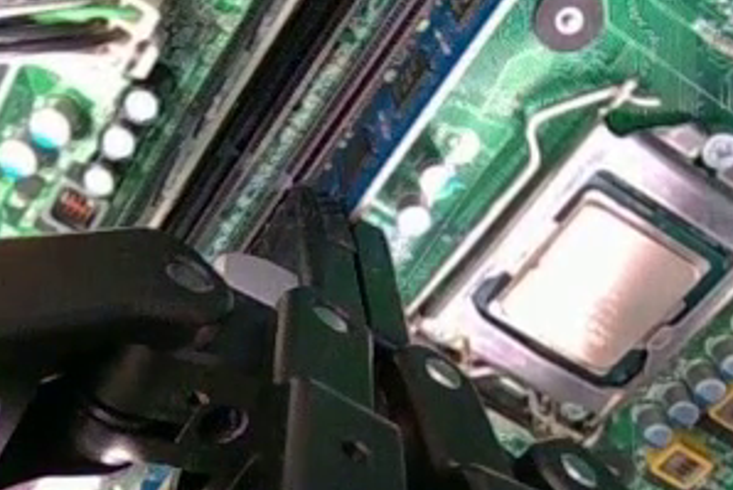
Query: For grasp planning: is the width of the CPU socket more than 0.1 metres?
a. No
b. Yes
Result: a
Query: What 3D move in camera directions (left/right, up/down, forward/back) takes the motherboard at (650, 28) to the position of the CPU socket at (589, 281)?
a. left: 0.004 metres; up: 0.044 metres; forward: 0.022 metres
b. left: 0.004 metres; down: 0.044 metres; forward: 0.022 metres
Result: b
